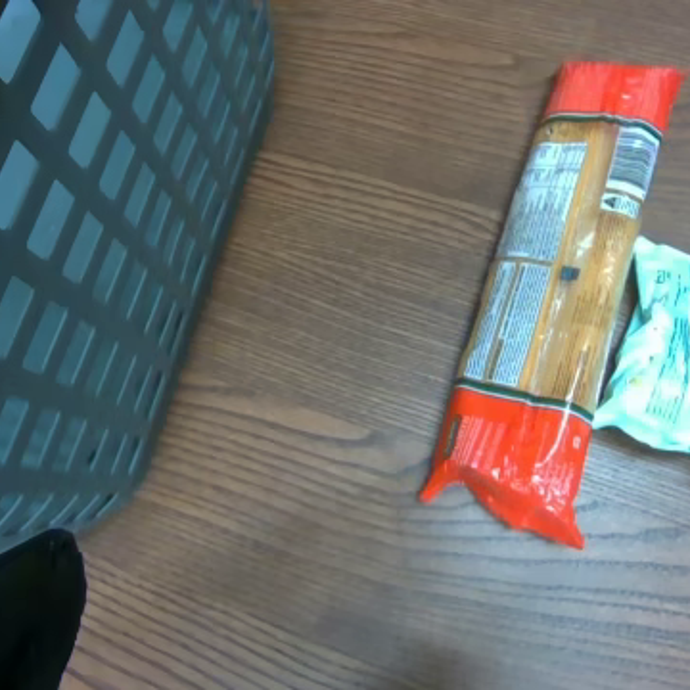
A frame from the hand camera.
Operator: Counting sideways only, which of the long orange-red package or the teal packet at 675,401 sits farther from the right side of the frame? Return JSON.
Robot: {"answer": "the long orange-red package"}
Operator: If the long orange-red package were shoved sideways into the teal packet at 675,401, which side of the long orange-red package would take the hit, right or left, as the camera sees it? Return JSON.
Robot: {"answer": "right"}
